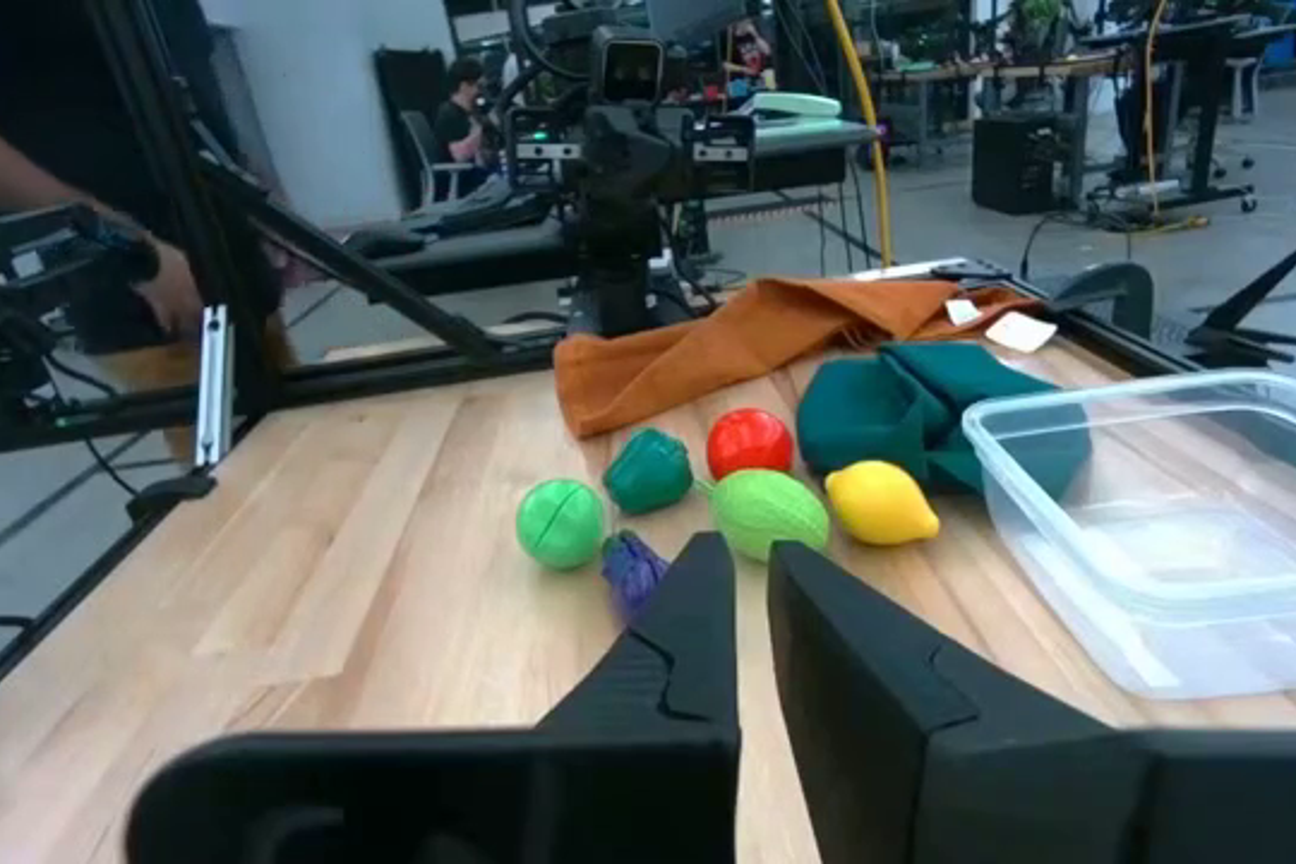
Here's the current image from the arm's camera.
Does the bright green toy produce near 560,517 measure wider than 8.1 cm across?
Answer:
No
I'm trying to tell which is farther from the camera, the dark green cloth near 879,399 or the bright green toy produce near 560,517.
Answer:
The dark green cloth
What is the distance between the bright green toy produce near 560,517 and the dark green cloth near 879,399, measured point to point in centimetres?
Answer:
23.8 cm
